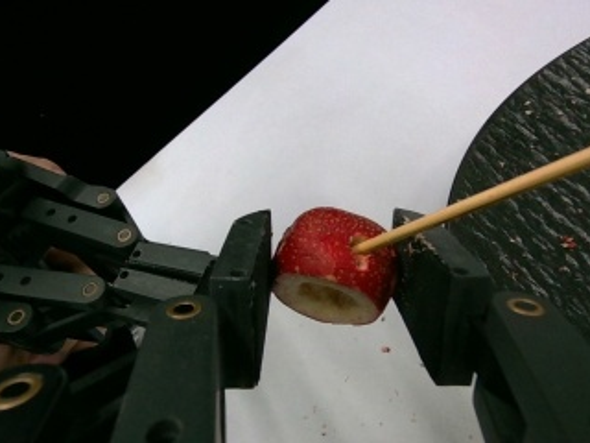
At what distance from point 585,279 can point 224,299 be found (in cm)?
12.8

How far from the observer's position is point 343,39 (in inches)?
14.46

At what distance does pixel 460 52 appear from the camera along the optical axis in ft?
0.860

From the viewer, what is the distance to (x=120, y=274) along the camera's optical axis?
6.54 inches

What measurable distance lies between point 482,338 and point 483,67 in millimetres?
223

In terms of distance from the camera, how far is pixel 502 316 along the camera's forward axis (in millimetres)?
66

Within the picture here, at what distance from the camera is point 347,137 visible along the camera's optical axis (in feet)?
0.905

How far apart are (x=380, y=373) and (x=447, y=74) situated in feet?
0.630

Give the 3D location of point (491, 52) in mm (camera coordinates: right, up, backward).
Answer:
(122, 105, -245)

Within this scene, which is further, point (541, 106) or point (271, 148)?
point (271, 148)

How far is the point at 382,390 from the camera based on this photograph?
0.164m

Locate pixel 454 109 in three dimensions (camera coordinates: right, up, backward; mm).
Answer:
(94, 66, -234)

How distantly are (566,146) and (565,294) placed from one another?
0.068 meters

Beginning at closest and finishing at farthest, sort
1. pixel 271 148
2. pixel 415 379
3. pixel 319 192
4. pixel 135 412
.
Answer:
1. pixel 135 412
2. pixel 415 379
3. pixel 319 192
4. pixel 271 148

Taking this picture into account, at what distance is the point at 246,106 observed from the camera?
40.1cm

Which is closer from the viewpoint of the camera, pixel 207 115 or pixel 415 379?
pixel 415 379

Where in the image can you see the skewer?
(541, 170)

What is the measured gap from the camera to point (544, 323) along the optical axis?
6.4 cm
